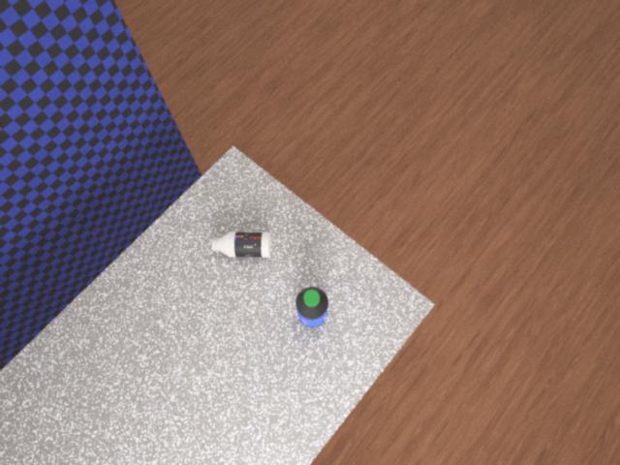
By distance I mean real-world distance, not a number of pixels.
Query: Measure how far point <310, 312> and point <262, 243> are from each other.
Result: 20.6 cm.
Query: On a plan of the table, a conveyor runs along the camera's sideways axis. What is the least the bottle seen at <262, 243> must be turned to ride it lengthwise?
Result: 1 deg.
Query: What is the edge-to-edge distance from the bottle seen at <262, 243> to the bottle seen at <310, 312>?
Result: 12.1 cm.
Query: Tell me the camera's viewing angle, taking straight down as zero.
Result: 20 deg.
